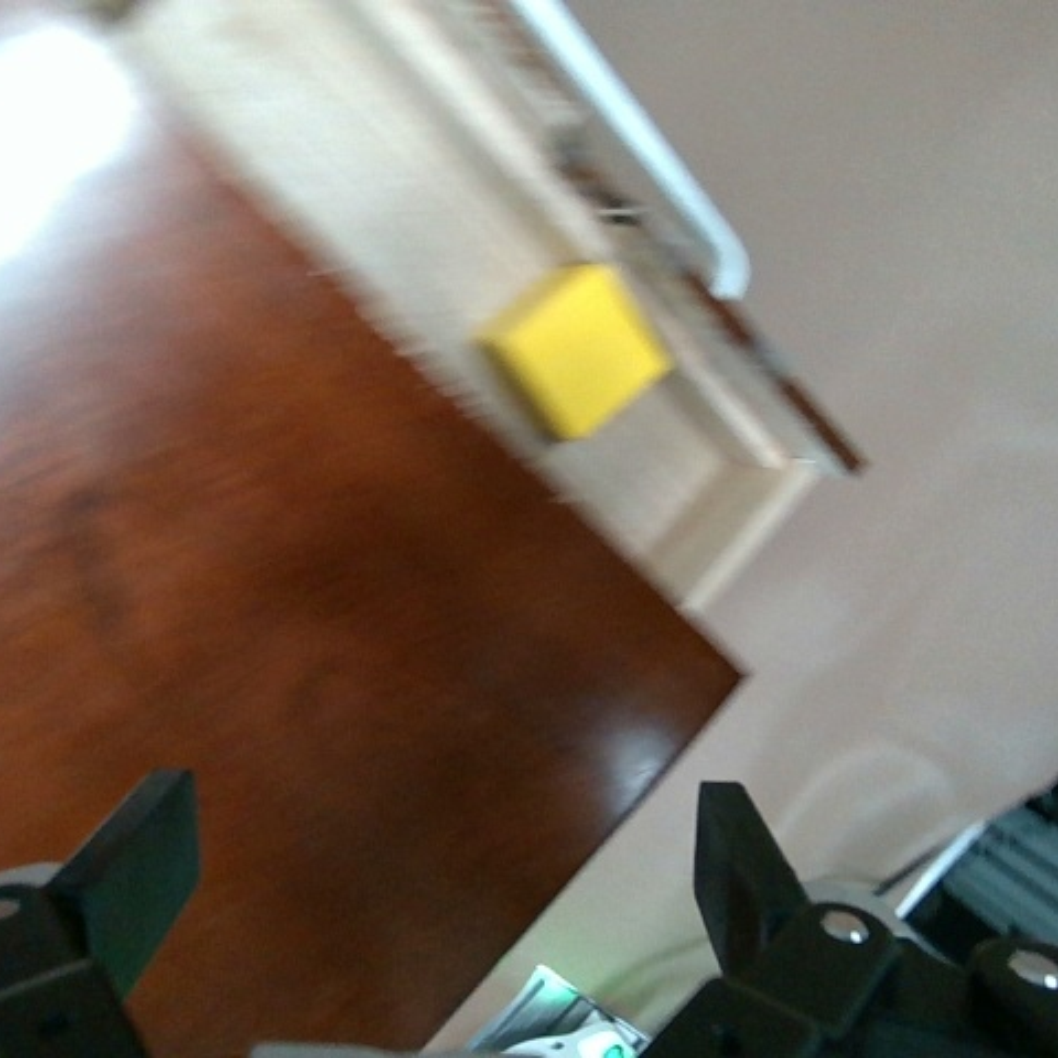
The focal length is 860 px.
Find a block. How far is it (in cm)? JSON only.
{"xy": [580, 349], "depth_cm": 37.1}
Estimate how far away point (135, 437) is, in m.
0.25
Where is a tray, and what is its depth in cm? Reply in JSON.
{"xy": [309, 89], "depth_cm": 33.9}
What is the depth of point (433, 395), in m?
0.27
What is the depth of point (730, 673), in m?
0.34
